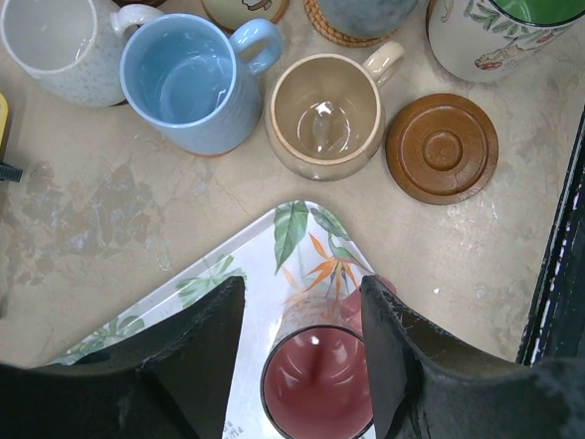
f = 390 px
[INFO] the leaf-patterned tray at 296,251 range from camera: 38.5 centimetres
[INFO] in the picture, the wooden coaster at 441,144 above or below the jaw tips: above
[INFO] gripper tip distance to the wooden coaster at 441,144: 28.3 centimetres
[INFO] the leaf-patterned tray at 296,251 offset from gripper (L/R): 1.7 centimetres to the left
